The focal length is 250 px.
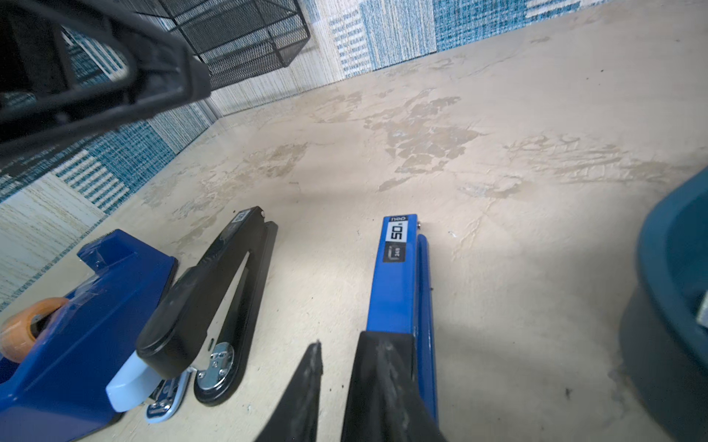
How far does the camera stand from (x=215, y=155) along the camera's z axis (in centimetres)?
50.0

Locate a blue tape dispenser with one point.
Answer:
(76, 325)

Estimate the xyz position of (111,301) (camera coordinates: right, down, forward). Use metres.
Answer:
(-0.199, 0.066, 0.208)

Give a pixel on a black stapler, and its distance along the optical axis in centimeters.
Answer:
(214,290), 17.4 centimeters

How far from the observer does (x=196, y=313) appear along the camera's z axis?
156 millimetres

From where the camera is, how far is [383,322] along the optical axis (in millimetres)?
117

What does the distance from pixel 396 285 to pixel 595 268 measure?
4.51 inches

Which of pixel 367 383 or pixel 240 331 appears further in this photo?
pixel 240 331

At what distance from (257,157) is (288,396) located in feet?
1.304

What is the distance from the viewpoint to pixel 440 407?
0.405 ft

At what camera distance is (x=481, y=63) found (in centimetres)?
35.7

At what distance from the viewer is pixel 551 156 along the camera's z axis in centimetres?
20.3

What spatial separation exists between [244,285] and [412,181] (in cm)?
17.7

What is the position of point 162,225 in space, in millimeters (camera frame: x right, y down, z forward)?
(-283, 12, 374)

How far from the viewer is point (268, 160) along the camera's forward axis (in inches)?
15.48

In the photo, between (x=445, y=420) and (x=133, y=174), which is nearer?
(x=445, y=420)

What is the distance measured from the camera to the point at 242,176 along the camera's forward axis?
38.9 cm

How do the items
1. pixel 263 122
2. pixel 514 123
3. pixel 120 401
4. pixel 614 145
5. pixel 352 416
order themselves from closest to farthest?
pixel 352 416 → pixel 120 401 → pixel 614 145 → pixel 514 123 → pixel 263 122

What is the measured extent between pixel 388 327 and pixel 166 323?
12.6 cm
